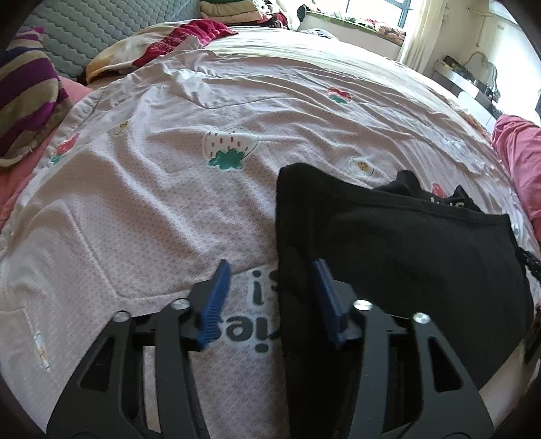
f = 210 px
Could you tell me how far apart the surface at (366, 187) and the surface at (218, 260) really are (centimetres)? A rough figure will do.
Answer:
16 cm.
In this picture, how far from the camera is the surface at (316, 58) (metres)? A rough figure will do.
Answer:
0.52 m.
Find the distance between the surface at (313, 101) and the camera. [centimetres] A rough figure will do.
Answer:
28 cm.
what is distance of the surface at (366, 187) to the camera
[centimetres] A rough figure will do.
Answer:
20 cm.
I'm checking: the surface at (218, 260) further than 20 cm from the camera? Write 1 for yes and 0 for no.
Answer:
0
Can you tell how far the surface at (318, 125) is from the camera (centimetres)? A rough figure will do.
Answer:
25 cm.
